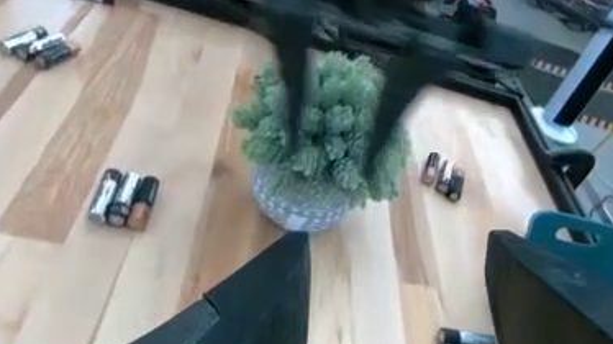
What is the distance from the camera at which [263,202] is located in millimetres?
446

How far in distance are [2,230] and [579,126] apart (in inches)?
120.42

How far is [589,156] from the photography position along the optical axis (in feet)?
2.183

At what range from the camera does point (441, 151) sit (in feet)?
2.093

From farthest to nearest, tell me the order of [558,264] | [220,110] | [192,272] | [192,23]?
[192,23] > [220,110] > [192,272] > [558,264]

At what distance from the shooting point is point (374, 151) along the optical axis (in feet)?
1.002

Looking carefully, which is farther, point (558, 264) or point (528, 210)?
point (528, 210)

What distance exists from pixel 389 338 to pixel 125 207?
0.226 m

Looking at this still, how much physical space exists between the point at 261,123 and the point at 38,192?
17.9 cm

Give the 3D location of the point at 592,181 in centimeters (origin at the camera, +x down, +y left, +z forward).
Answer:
(4.4, -138.7, 247.7)

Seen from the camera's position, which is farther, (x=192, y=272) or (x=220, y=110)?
(x=220, y=110)

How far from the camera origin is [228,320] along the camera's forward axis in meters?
0.069

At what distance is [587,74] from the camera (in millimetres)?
2538

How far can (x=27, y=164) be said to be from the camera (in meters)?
0.435

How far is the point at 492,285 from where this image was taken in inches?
3.84

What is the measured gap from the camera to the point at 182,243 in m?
0.422

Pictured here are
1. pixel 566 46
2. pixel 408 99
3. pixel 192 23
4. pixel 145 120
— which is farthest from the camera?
pixel 566 46

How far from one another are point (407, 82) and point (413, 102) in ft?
0.044

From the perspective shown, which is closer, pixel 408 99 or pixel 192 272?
pixel 408 99

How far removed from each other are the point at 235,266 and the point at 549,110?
2.724 metres

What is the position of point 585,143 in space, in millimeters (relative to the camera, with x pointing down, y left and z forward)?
(-153, -1499, 2742)

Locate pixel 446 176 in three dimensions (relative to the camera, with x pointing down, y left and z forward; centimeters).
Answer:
(0.5, -15.6, 57.9)

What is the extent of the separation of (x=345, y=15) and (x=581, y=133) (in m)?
2.938
